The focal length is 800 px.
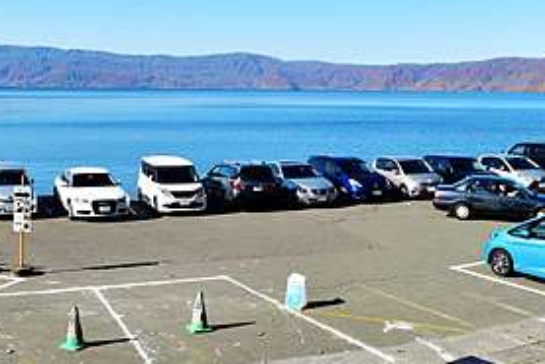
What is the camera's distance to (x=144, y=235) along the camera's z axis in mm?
23516

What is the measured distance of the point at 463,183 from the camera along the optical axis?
28.0 metres

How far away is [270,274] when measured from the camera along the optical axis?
711 inches

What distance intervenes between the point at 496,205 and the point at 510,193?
75 cm

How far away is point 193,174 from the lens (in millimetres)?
29641

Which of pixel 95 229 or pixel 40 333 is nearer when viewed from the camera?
pixel 40 333

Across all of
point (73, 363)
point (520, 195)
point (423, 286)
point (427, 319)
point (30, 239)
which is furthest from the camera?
point (520, 195)

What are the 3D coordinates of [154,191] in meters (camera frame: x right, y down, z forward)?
(-4.19, 0.35, 28.37)

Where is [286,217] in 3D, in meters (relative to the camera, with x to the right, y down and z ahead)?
(0.46, 1.22, 27.69)

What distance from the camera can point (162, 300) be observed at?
15.5 meters

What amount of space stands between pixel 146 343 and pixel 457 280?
783cm

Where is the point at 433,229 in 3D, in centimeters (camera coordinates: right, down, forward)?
(502, 148, 2529)

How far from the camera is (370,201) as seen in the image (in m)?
32.7

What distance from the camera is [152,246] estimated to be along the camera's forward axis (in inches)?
847

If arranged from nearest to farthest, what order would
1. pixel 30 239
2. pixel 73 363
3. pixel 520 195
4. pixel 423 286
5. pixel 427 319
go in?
1. pixel 73 363
2. pixel 427 319
3. pixel 423 286
4. pixel 30 239
5. pixel 520 195

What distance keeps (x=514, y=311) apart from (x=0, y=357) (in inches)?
357

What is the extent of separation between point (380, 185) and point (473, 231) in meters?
9.03

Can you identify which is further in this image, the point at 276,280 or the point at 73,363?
the point at 276,280

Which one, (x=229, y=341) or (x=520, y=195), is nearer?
(x=229, y=341)

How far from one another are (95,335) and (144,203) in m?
17.3

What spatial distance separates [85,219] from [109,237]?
11.6 ft

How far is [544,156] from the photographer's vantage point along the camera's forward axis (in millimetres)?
37650

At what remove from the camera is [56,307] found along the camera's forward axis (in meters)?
14.7
